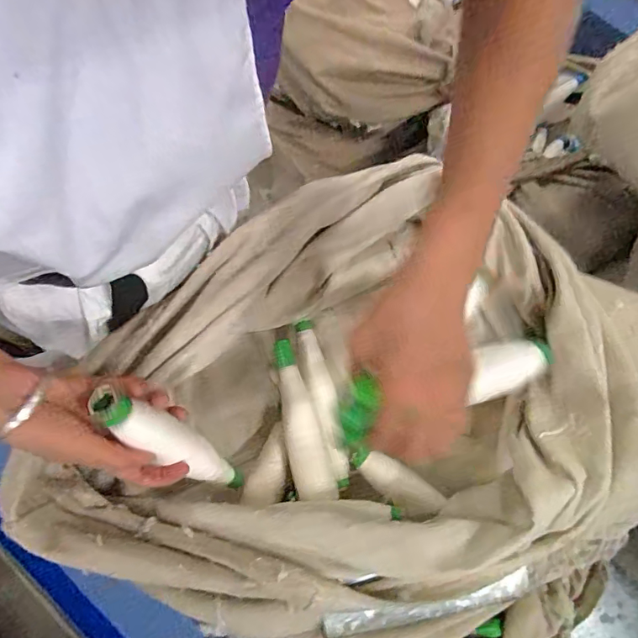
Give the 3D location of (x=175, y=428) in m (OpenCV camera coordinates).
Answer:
(-0.115, 0.090, 0.375)

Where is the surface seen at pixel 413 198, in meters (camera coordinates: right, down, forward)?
(0.094, -0.116, 0.511)

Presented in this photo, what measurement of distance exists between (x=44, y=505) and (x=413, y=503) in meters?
0.336

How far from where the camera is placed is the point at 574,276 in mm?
495

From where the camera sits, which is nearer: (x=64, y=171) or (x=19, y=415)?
(x=64, y=171)

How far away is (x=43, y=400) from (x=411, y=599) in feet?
1.093

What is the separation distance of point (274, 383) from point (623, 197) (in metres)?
0.680

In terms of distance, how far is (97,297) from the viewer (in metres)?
0.391

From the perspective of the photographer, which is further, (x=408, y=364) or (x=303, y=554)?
(x=303, y=554)

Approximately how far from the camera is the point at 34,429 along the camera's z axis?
1.061ft

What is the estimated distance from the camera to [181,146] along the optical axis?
0.784 feet

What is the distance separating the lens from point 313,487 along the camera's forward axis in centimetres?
45.5

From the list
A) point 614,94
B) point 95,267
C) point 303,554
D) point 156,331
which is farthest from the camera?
point 614,94

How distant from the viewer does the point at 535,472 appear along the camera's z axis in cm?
42.2

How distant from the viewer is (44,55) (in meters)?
0.187

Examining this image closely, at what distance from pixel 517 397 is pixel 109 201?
16.73 inches

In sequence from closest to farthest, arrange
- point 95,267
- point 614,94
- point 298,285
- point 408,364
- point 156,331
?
point 95,267
point 408,364
point 156,331
point 298,285
point 614,94

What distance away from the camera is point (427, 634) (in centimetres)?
41.1

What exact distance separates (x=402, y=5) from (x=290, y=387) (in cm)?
82.7

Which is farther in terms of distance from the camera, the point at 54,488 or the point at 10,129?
the point at 54,488

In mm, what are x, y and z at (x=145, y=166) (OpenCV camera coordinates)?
(-82, -69, 238)

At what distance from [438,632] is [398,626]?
0.044 meters

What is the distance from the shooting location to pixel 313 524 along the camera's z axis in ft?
1.253
